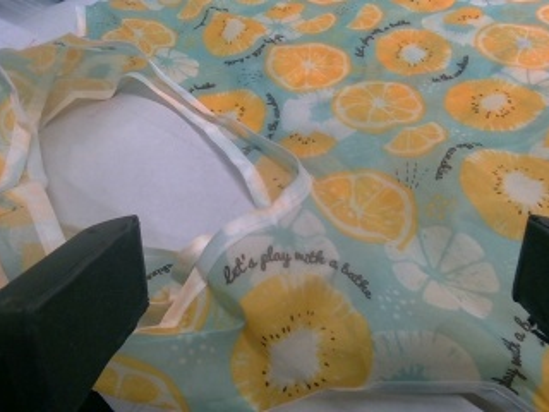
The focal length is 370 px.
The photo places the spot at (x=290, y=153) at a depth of 19 cm.
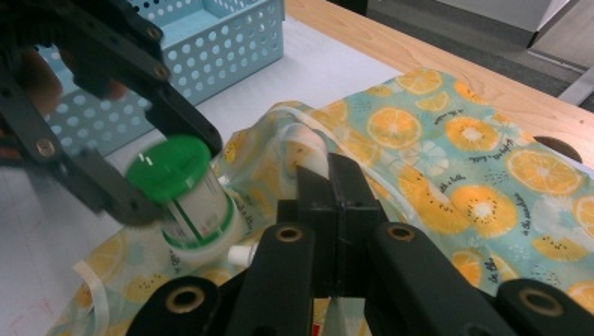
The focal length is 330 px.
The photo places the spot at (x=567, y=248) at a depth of 23 cm.
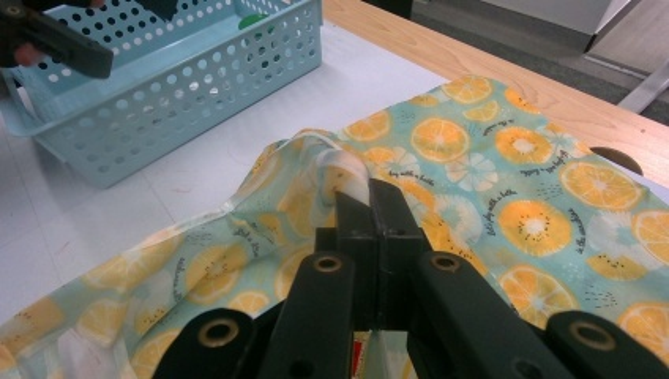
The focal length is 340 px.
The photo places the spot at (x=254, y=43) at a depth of 32 cm.
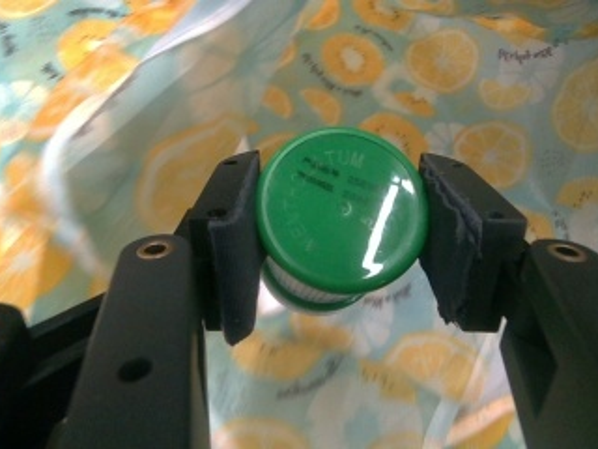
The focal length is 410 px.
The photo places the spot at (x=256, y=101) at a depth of 26 cm.
